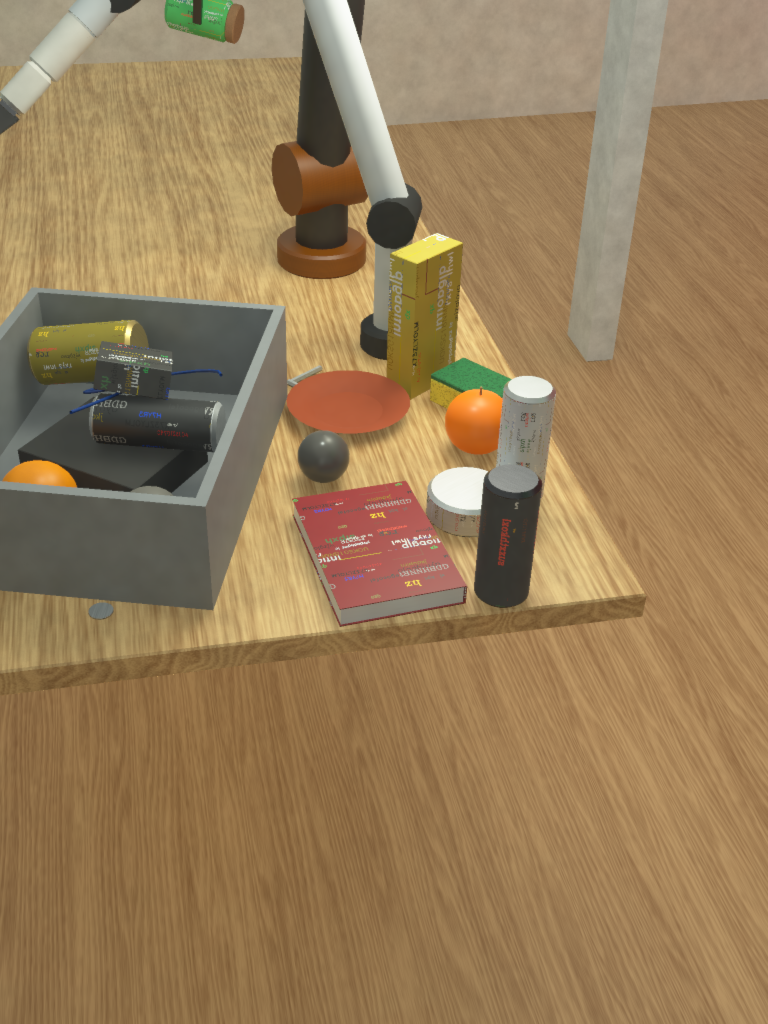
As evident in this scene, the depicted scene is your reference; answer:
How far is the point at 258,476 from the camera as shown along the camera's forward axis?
130.4cm

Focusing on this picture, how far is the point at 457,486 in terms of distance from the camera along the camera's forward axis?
4.081ft

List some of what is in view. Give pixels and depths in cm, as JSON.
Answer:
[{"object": "box", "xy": [423, 311], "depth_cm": 139.6}, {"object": "coin", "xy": [101, 611], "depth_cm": 112.0}]

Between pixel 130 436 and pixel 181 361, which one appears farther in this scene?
pixel 181 361

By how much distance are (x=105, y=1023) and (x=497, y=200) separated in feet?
9.243

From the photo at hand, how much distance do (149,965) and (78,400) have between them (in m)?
0.725

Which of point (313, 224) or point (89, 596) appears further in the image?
point (313, 224)

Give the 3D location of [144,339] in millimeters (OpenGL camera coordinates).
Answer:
(-273, 197, -1372)

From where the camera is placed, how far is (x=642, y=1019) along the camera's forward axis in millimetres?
1496

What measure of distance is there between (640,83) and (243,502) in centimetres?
168.0

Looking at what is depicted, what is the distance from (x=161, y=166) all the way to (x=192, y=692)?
899mm

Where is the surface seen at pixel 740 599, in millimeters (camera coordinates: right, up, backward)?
(643, -158, -2167)

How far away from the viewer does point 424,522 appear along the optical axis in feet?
3.982

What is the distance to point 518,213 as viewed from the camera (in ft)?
11.866

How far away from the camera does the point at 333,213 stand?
5.552 feet

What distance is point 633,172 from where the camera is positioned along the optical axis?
102.66 inches

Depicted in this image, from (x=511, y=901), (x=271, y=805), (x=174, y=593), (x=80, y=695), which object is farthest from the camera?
(x=80, y=695)

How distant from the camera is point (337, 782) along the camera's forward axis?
70.64 inches
